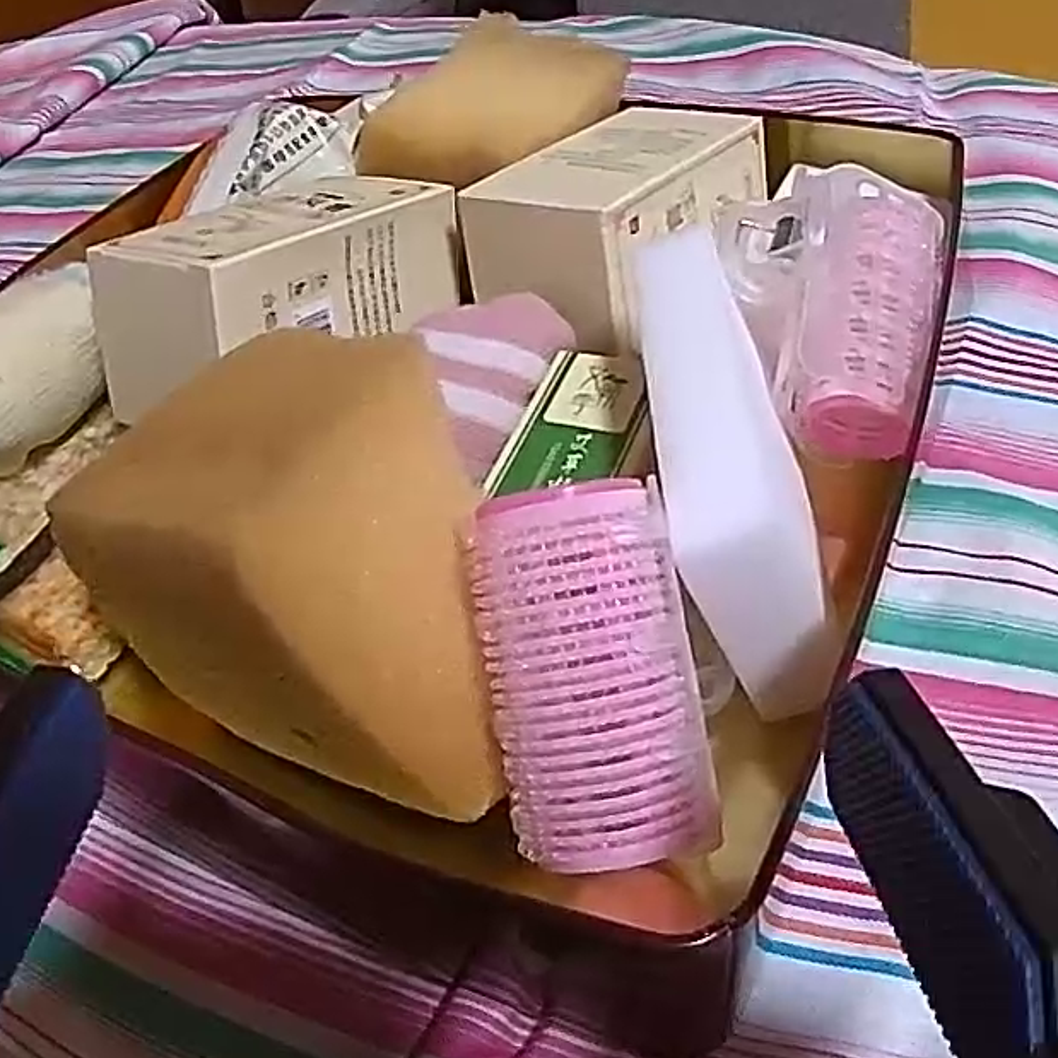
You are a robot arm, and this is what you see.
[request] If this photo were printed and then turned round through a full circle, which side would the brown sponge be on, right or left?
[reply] left
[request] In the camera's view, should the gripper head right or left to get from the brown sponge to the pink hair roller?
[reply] right
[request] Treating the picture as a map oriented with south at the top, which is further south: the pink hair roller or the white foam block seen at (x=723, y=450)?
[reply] the white foam block
